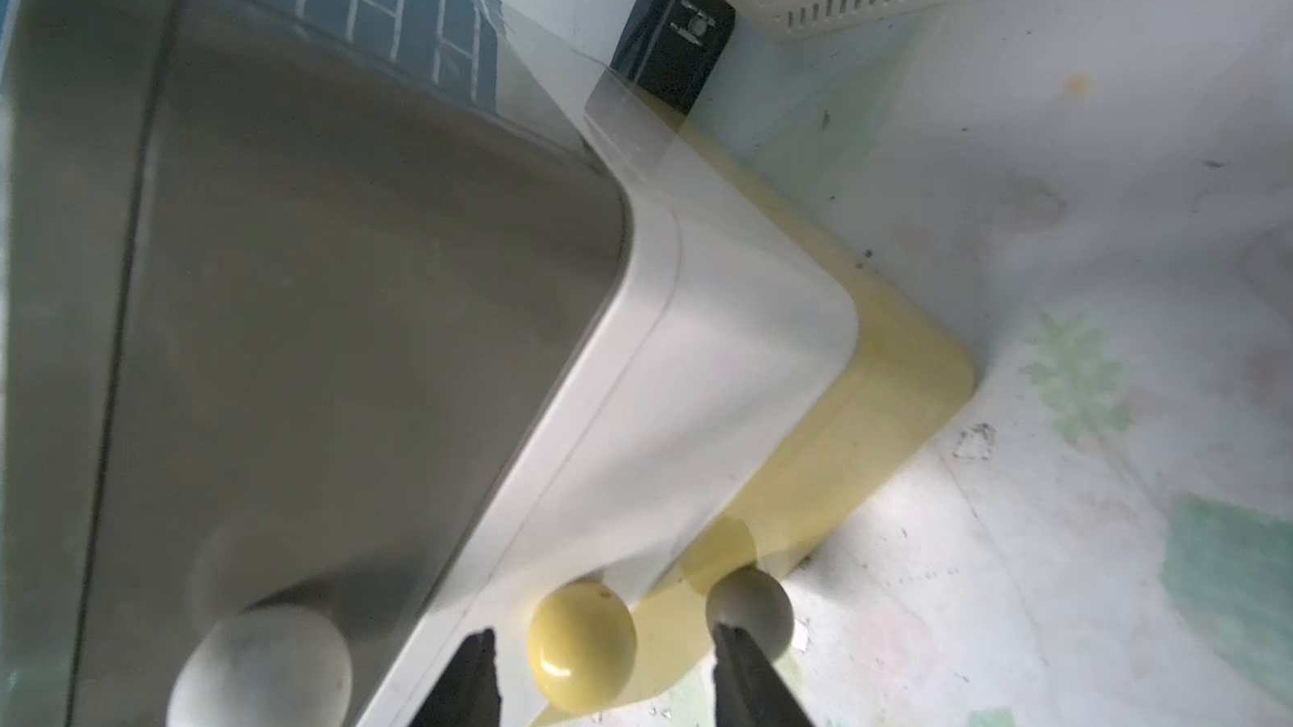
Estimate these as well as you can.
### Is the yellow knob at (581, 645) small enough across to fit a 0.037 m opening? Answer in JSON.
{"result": true}

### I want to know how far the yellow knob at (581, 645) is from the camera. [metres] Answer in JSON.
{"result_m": 0.131}

